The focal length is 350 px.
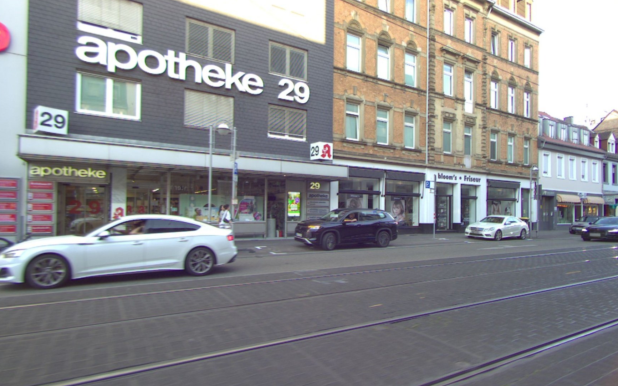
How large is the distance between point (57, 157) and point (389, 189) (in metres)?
18.2

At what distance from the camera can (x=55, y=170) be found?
12908 mm

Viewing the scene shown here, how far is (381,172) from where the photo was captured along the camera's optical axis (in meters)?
20.8

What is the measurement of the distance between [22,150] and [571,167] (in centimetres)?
4089

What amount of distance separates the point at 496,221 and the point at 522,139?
508 inches

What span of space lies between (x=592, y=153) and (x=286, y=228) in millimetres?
34894

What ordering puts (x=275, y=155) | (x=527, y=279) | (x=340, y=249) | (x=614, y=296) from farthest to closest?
1. (x=275, y=155)
2. (x=340, y=249)
3. (x=527, y=279)
4. (x=614, y=296)

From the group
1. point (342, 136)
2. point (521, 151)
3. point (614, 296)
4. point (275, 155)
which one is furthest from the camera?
point (521, 151)

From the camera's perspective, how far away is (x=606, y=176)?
37.5m

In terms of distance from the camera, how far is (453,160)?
79.6 ft

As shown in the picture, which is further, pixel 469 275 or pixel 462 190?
pixel 462 190

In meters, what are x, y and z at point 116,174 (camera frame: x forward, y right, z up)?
(13.91, -7.60, 0.72)

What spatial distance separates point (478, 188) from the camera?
2573cm

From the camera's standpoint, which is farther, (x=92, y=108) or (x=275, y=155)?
(x=275, y=155)

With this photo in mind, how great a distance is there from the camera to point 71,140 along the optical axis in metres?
11.9

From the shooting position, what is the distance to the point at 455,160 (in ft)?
80.2

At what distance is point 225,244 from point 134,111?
9068mm

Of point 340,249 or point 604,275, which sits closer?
point 604,275

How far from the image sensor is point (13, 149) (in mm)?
12405

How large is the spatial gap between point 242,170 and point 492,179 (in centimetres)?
2024

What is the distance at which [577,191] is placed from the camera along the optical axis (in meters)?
33.4

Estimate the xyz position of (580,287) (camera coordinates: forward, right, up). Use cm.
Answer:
(657, 511, -171)

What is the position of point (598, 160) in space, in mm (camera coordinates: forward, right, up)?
(36594, 30092, 3262)
